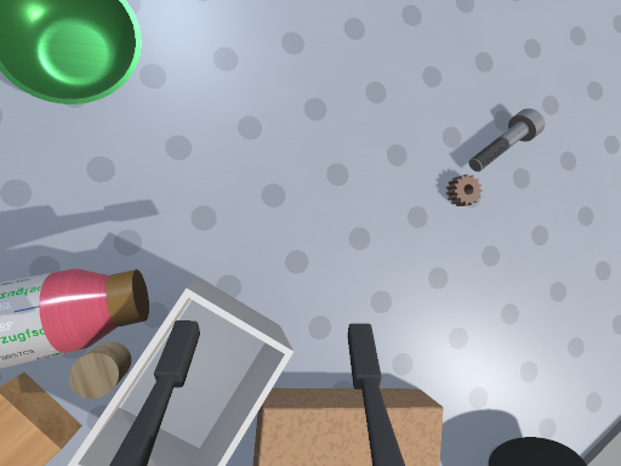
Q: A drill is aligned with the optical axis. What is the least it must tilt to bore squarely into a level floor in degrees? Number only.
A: 12
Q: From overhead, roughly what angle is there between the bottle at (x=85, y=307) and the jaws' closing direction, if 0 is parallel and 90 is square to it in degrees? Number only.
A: 12
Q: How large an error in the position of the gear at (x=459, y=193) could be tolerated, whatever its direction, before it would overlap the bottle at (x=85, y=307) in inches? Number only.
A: 8.7
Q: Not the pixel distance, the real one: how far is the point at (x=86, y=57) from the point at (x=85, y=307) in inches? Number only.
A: 6.0
